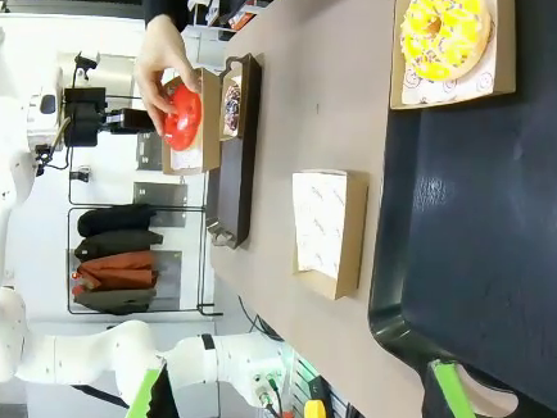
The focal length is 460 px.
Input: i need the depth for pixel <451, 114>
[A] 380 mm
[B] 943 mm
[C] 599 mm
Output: A
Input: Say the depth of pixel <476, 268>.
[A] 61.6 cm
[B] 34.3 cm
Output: B
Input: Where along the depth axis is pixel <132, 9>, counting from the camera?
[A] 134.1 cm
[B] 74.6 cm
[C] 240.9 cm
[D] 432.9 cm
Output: D
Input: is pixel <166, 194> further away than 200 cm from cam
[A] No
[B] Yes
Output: B
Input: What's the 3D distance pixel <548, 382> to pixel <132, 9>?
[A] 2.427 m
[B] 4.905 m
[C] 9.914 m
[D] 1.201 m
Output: B
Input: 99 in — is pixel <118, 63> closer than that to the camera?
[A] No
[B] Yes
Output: A
